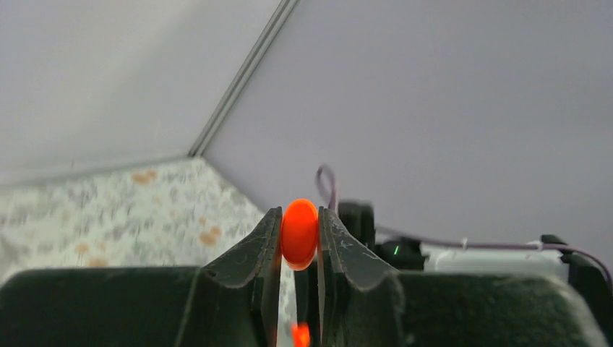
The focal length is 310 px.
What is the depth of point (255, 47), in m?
0.817
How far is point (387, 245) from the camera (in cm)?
47.4
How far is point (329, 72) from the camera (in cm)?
79.6
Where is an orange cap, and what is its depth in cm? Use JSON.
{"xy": [301, 220], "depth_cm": 12.4}
